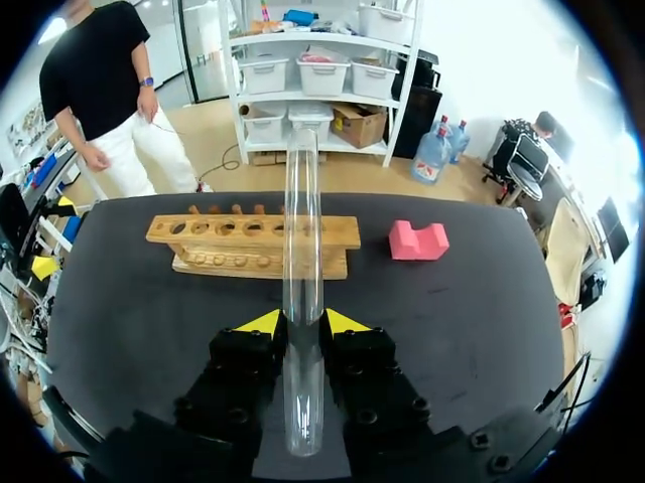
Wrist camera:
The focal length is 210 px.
foreground pick, the block at (418, 240) vs the tube at (303, 253) = tube
distance camera to the rack at (233, 243) (centimetres) = 20
the surface at (448, 295) depth (from camera) (centimetres) = 25
